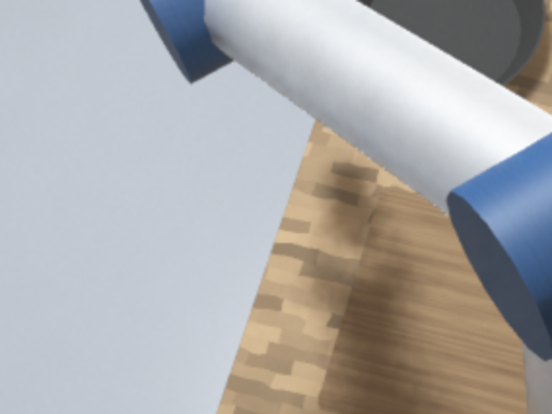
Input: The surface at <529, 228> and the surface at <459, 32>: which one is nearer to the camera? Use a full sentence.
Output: Looking at the surface at <529, 228> and the surface at <459, 32>, the camera sits closer to the surface at <529, 228>.
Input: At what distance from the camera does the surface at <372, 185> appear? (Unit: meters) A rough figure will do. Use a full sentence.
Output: In this image, the depth of the surface at <372, 185> is roughly 1.45m.
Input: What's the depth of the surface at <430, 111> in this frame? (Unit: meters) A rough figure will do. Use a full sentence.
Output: The camera's distance to the surface at <430, 111> comes out to 0.71m.
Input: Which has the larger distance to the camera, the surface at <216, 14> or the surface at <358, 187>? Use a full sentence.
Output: Between the surface at <358, 187> and the surface at <216, 14>, the one that lies farther from the camera is the surface at <358, 187>.
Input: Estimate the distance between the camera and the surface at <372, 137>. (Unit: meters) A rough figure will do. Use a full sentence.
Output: The camera's distance to the surface at <372, 137> comes out to 0.74m.
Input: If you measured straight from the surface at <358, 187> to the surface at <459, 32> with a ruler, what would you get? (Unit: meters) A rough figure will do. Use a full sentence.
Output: Measured point to point, the surface at <358, 187> and the surface at <459, 32> are 0.23m apart.
